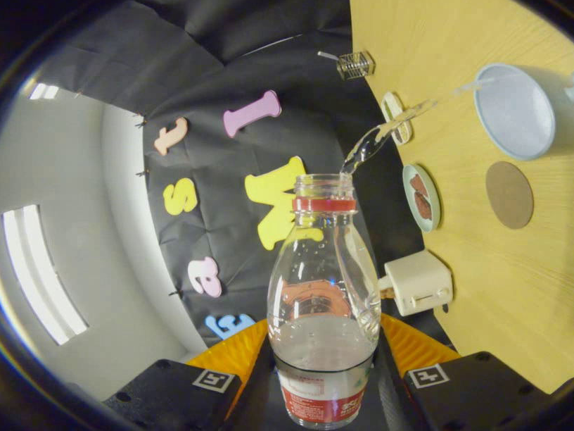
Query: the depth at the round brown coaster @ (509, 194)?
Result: 19.1 cm
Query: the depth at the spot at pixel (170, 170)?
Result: 118.5 cm
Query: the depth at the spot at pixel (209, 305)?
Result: 118.9 cm
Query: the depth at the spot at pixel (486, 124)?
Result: 18.9 cm
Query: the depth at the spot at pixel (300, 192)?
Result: 10.4 cm
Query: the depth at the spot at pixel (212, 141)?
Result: 104.6 cm
